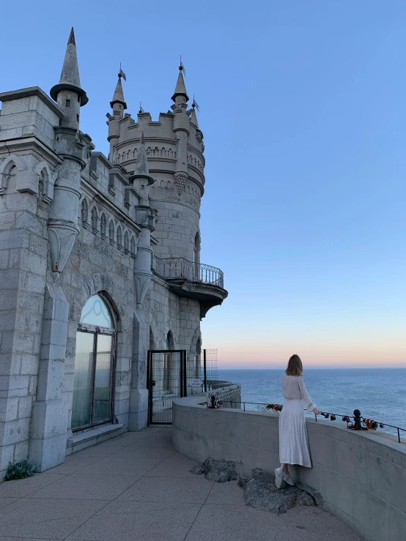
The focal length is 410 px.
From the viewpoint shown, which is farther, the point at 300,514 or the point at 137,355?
the point at 137,355

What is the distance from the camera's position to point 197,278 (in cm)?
1917

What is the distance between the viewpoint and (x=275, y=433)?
610cm

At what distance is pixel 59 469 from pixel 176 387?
9484mm

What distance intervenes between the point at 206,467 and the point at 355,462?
11.2ft

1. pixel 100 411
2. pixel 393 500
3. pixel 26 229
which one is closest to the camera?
pixel 393 500

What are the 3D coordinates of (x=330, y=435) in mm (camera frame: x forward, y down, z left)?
(5082, 2062, -1590)

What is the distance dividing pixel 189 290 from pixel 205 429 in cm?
1017

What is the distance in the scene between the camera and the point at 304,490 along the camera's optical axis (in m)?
5.46

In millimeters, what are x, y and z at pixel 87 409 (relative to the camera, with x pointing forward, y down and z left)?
(9789, 3354, 2781)

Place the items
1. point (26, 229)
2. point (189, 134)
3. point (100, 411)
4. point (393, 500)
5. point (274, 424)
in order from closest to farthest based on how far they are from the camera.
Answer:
point (393, 500) < point (274, 424) < point (26, 229) < point (100, 411) < point (189, 134)

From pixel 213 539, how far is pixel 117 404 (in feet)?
23.6

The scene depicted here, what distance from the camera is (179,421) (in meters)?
8.76

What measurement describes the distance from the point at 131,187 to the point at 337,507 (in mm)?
9898

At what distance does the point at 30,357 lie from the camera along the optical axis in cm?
725

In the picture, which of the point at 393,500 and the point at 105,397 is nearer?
the point at 393,500

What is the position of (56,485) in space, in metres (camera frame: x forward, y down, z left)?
(6.38, 3.38, 2.29)

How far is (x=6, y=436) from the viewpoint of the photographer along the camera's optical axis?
665cm

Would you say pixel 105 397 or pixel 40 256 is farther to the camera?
pixel 105 397

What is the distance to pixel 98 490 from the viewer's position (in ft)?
20.2

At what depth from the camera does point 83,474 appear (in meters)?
7.02

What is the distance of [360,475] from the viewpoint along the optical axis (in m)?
4.38

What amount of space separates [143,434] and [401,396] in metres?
73.0
